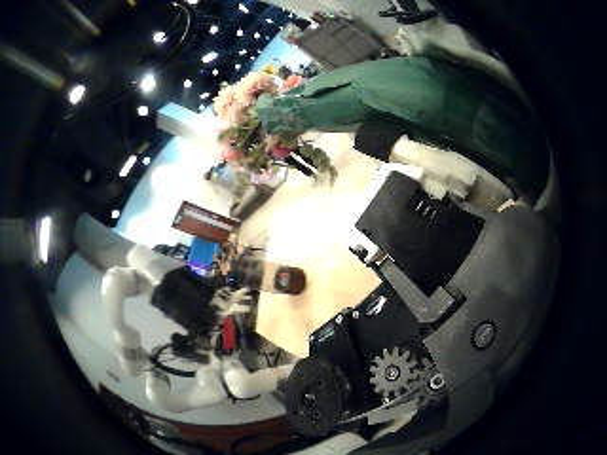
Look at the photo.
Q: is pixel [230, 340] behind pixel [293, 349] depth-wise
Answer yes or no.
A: Yes
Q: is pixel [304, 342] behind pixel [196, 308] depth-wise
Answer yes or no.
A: Yes
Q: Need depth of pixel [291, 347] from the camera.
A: 48.1 cm
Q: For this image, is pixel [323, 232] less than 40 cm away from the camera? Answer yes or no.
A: No
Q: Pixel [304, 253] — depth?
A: 64.2 cm
